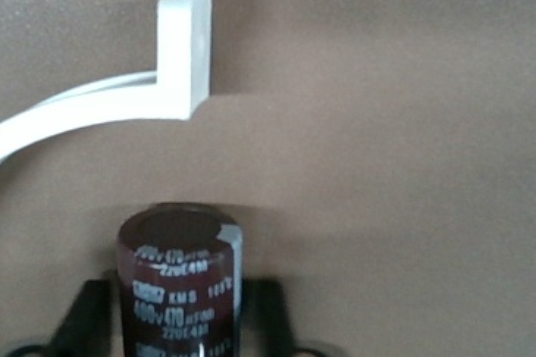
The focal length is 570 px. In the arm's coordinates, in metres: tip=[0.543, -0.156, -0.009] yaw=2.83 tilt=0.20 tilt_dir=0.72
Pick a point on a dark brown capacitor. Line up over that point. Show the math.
Dark brown capacitor: at (179, 315)
Where the gripper would land: (181, 333)
Gap right in the picture ≈ 0.004 m
Gap up in the picture ≈ 0.026 m
Picture right, in the arm's axes = (cos(yaw), sin(yaw)) = (cos(2.83), sin(2.83)) = (-0.952, 0.307)
Picture up, in the arm's axes = (-sin(yaw), cos(yaw)) = (-0.307, -0.952)
Move = gap right * picture right + gap up * picture up = 0.004 * (-0.952, 0.307) + 0.026 * (-0.307, -0.952) = (-0.012, -0.024) m
New position = tip + move = (0.543, -0.156) + (-0.012, -0.024) = (0.531, -0.180) m
Distance to move = sqrt((-0.012)^2 + (-0.024)^2) = 0.027 m
Lined up already (within 0.02 m)? 0.027 >= 0.02, so no
